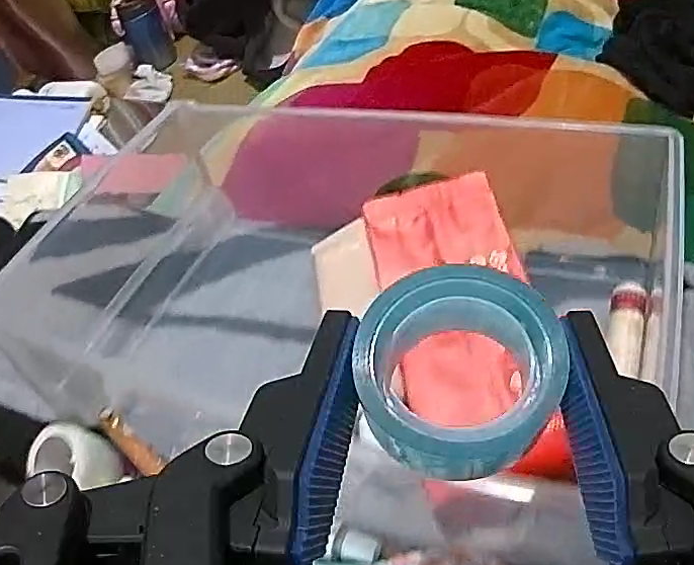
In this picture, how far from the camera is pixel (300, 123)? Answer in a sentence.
Pixel (300, 123) is at a depth of 11.5 inches.

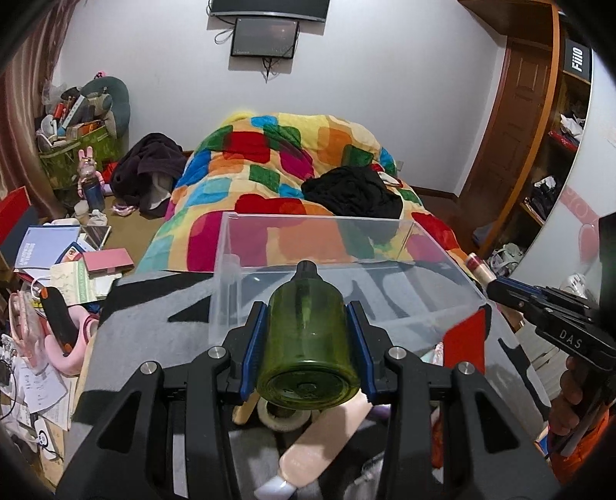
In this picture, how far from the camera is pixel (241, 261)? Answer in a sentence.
Pixel (241, 261) is at a depth of 11.3 inches.

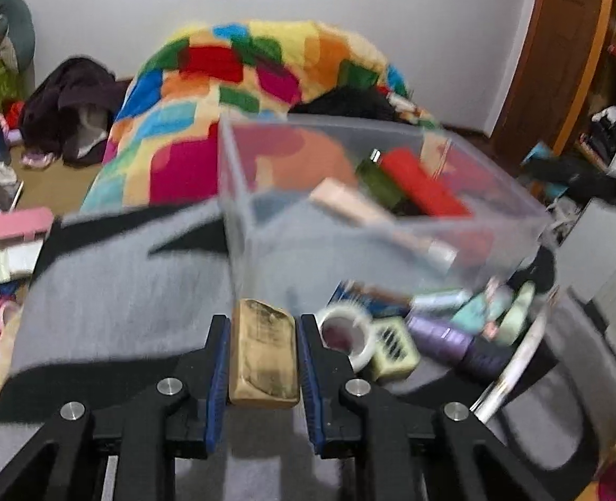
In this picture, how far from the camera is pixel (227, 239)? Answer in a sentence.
Pixel (227, 239) is at a depth of 9.1 inches.

